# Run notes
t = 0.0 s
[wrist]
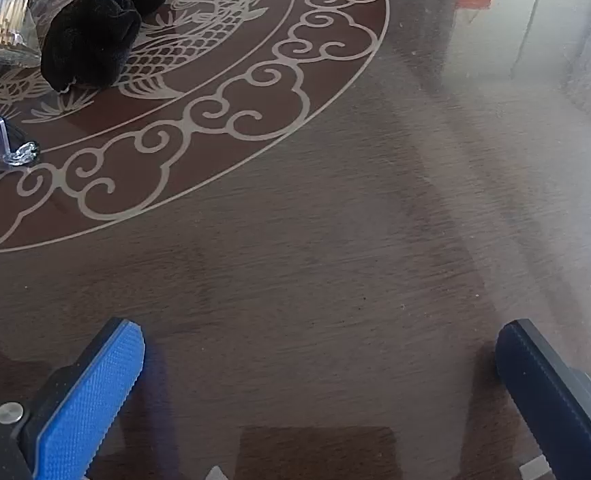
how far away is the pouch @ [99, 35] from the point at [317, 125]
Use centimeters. 10.8
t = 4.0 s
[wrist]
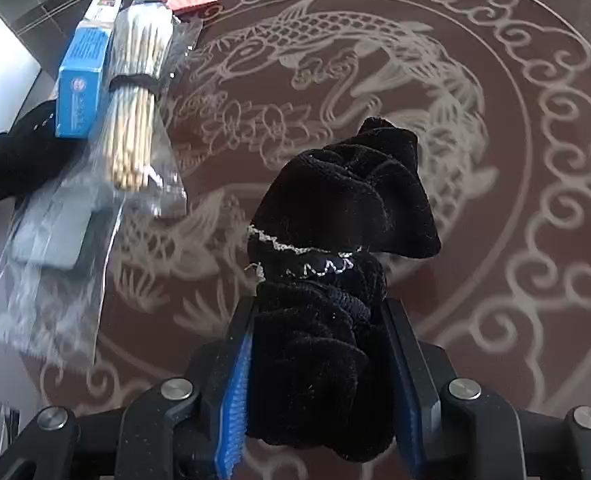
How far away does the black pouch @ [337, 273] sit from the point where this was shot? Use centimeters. 10.8
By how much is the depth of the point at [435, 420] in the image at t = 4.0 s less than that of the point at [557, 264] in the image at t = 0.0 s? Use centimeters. 5.0
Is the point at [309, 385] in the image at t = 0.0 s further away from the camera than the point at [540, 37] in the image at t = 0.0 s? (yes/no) no
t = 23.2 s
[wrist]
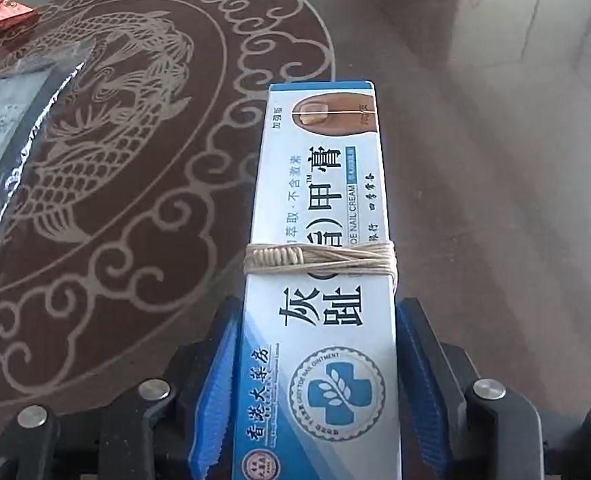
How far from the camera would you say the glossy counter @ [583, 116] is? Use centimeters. 16.3
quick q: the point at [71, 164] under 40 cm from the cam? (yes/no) yes
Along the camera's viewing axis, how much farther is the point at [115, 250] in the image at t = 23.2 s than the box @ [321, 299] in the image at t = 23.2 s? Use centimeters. 4.3
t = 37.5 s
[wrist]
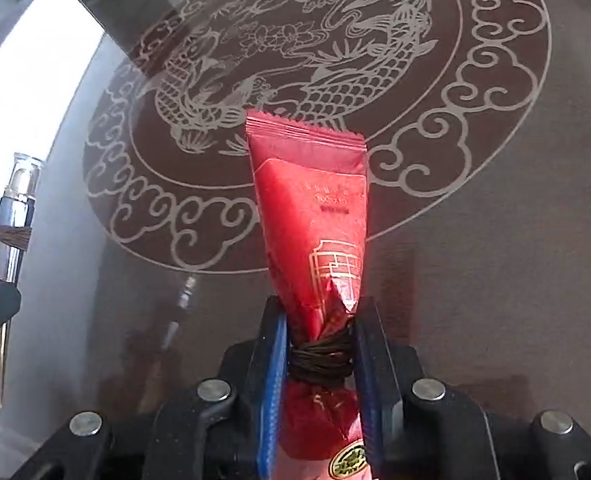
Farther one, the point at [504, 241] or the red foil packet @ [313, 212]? point at [504, 241]
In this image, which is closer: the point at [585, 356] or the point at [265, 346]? point at [265, 346]
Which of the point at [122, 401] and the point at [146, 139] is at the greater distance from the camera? point at [146, 139]
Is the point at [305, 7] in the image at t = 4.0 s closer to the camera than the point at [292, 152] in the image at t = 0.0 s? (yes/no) no
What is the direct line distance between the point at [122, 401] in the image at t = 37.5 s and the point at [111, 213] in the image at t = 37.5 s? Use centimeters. 12.7
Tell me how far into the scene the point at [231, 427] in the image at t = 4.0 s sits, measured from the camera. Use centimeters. 7.5
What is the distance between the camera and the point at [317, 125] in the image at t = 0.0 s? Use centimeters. 15.9
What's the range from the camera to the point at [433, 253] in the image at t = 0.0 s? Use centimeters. 12.8
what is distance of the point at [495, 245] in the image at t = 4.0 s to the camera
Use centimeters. 14.2
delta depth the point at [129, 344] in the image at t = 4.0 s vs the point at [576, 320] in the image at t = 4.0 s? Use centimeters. 5.1
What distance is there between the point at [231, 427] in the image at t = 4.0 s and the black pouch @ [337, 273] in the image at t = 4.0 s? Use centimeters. 4.9
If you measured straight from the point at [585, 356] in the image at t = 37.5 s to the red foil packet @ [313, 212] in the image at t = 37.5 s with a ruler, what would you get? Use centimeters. 11.7
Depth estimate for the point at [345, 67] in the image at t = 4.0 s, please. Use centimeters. 20.2
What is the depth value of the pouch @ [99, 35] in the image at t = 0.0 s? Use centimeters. 15.8
